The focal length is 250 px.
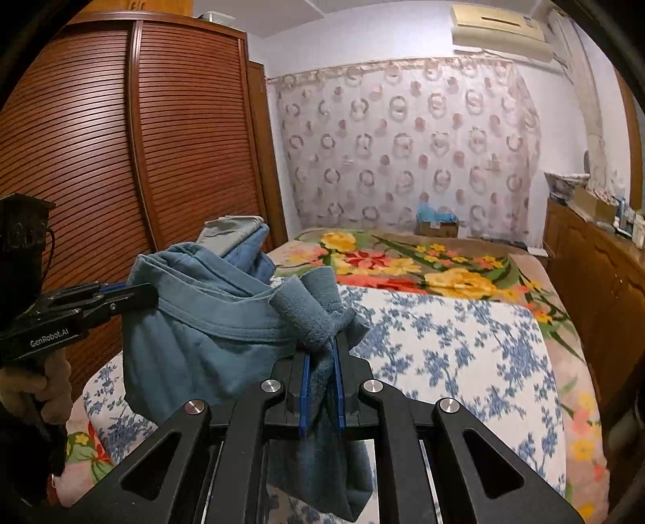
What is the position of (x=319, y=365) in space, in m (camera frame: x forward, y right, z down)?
(0.100, 0.000, 0.035)

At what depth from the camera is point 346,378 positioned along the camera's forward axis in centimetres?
8.2

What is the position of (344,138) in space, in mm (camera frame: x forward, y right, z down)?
(1884, 213, -1181)

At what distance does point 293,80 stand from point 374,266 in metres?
1.947

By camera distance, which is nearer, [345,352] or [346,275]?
[345,352]

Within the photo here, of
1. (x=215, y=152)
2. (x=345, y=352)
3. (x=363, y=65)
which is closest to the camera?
(x=345, y=352)

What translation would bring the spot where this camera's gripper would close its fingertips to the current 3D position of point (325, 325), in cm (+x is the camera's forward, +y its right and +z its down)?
(-2.5, 0.2, -1.8)

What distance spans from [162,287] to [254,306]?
7.6 cm

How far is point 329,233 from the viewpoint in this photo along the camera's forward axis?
4.812 feet

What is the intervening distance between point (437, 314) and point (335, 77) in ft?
7.064

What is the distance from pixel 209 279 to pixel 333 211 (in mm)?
2158

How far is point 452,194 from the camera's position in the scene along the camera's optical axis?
171.8cm

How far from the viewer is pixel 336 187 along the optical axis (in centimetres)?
212.7

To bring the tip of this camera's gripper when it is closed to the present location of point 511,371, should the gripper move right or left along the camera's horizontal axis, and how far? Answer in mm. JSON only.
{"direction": "right", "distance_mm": 265}

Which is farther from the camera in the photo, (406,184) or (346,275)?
(406,184)

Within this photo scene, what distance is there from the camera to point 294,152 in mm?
2132

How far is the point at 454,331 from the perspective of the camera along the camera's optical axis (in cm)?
35.6

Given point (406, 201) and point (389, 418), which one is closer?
point (389, 418)

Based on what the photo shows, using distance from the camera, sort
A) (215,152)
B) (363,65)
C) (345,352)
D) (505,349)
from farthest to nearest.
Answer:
(363,65)
(215,152)
(505,349)
(345,352)

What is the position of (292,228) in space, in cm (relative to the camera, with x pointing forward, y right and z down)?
(250.1, -26.6, -51.0)

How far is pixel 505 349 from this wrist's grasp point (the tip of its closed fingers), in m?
0.333

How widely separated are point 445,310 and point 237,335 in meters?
0.378

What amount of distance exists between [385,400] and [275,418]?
0.109 feet

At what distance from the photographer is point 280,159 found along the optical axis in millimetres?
2204

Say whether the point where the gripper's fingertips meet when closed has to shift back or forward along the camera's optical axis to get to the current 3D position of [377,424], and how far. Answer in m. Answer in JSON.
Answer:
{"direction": "back", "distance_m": 0.066}

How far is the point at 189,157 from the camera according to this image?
865mm

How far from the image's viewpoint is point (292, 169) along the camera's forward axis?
2.223m
